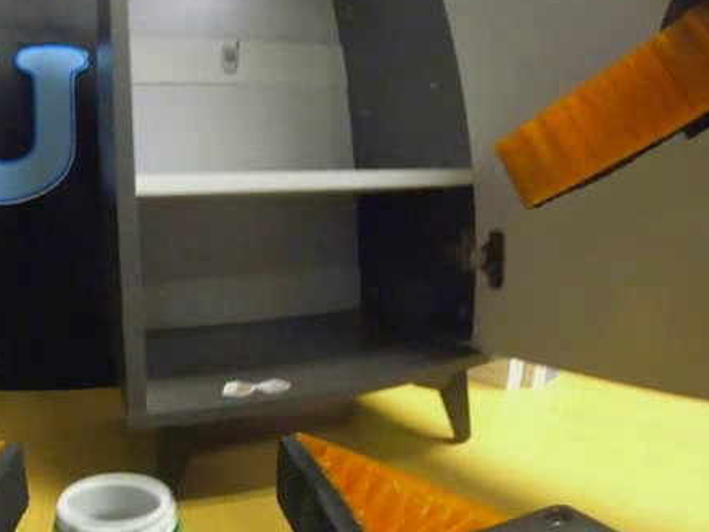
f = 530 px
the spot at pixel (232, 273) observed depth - 677 mm
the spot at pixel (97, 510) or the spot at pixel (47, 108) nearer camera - the spot at pixel (97, 510)
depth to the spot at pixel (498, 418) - 667 mm
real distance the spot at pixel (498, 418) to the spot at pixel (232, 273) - 435 mm
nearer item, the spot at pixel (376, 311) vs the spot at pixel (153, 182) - the spot at pixel (153, 182)
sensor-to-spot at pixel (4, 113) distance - 633 mm
